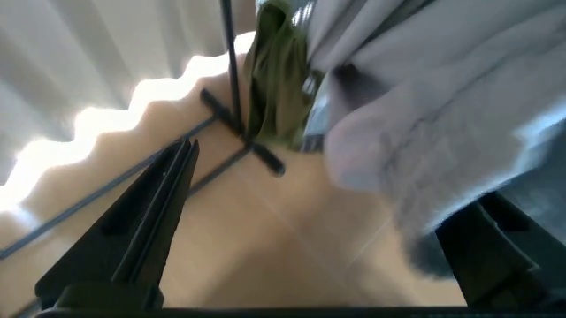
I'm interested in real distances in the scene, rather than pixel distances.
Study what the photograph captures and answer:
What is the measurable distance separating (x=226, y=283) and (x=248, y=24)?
0.812 meters

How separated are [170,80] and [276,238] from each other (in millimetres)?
591

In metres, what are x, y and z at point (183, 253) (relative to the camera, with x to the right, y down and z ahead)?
(-0.238, 0.240, 0.715)

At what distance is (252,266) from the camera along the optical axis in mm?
712

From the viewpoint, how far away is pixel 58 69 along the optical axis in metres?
0.682

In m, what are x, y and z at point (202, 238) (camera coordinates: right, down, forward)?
(-0.197, 0.207, 0.735)

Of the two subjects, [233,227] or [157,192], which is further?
[233,227]

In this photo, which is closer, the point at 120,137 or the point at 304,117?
the point at 304,117

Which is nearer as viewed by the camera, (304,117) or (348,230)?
(304,117)

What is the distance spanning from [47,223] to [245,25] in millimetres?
816

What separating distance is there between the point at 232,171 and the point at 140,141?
29.7 cm

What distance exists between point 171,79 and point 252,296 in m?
0.684

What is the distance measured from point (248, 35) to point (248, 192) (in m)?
0.565

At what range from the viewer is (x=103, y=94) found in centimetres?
79.1

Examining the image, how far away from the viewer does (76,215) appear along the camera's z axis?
0.737 m

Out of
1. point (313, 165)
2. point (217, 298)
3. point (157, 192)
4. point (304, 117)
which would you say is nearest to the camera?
point (157, 192)

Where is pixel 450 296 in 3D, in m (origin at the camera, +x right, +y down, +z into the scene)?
(0.445, 0.360, 0.729)

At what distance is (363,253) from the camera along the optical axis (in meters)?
0.749

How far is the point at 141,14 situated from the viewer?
72.0 centimetres

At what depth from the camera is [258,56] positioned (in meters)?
0.455

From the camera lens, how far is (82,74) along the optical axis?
0.723 metres

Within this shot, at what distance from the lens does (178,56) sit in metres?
0.877

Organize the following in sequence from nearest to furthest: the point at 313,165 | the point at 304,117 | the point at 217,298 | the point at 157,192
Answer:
the point at 157,192
the point at 304,117
the point at 217,298
the point at 313,165
